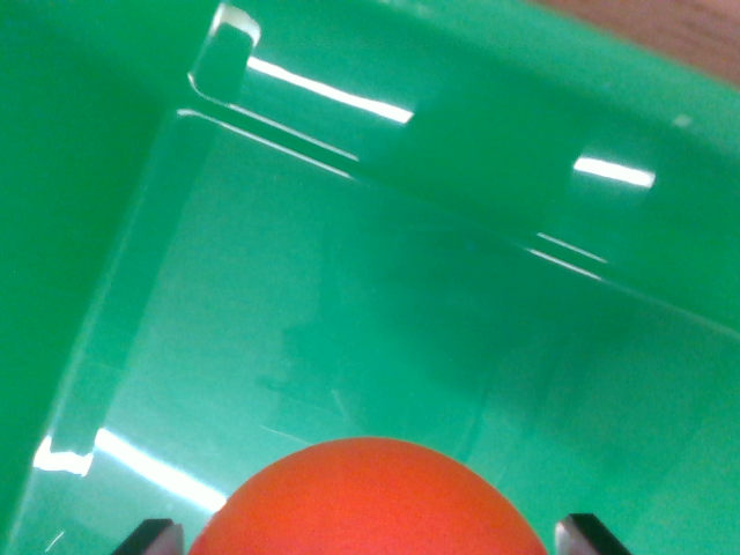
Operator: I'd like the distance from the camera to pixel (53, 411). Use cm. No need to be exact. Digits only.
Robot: 27
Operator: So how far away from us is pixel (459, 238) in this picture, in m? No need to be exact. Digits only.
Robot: 0.25
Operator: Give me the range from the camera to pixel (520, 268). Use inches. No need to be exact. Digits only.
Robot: 10
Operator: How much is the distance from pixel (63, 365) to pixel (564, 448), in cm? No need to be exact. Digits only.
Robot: 19
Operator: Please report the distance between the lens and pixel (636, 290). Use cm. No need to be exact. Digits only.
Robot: 25
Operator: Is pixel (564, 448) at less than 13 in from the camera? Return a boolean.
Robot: True
